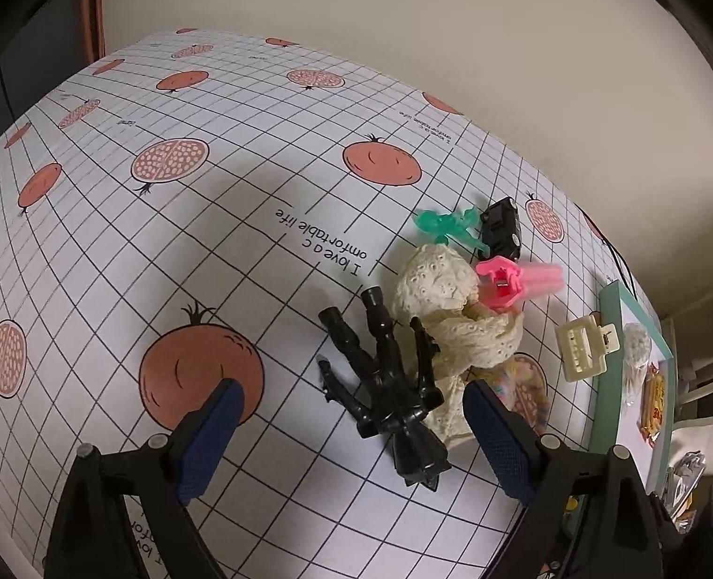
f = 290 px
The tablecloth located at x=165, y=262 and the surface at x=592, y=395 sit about 35.9 cm from each other.
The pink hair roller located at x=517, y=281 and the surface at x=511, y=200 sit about 8.2 cm from each other.
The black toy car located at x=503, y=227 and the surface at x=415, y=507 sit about 20.3 cm from each other.
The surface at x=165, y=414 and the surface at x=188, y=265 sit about 8.7 cm from each other.
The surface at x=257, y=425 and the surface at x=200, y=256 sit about 10.3 cm from each other.
